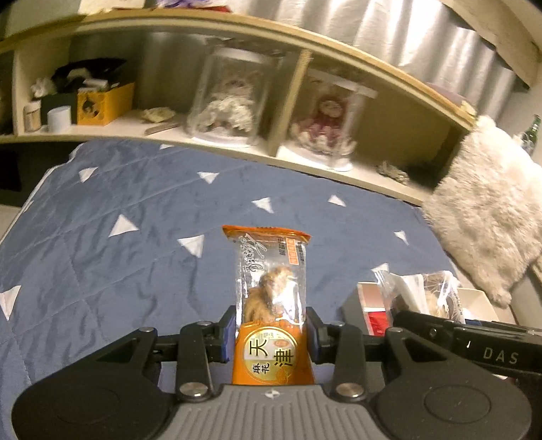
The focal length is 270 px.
- range to the spot at pixel x=355, y=82 (m): 0.52
- the spot at pixel x=255, y=156/the spot at pixel x=418, y=310 closer to camera: spot at pixel x=418, y=310
- depth at the spot at pixel x=107, y=215 (m): 0.32
